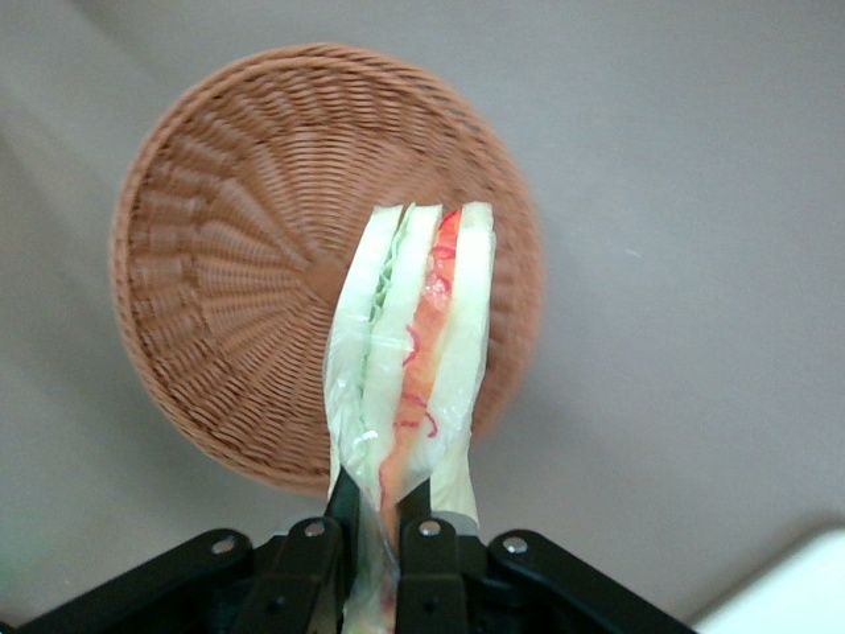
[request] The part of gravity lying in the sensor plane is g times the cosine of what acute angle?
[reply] Approx. 79°.
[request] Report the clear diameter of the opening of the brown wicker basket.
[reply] Approx. 11 inches.
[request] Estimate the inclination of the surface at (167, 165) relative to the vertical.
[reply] Approx. 32°.
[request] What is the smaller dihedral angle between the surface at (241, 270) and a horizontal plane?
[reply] Approx. 2°.
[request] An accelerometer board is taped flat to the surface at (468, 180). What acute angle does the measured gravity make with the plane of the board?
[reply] Approx. 31°.
